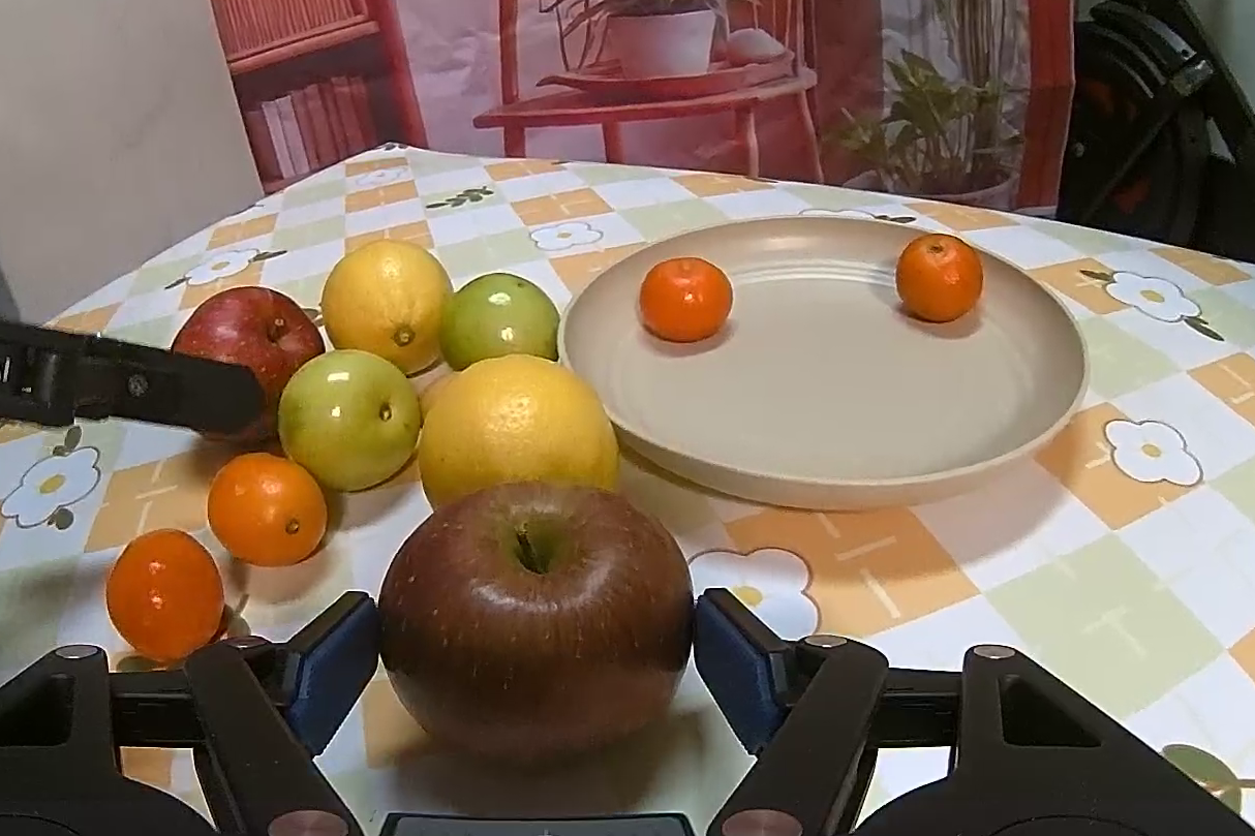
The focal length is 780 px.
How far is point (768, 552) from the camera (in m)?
0.212
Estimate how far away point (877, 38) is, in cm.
90.0
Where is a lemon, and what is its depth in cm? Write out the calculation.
Location: (517, 416)
Opposite edges: (422, 435), (607, 417)
Size in the image = √((607 - 422)² + (435 - 417)²) = 186 px
Real size ≈ 5.0 cm
Distance from the camera = focal length × real size / size in the image = 780 × 5.0 / 186 = 21.0 cm
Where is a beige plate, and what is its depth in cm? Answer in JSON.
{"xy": [821, 398], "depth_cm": 26.3}
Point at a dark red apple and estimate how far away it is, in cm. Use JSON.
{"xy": [258, 329], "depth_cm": 27.4}
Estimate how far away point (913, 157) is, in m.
1.005
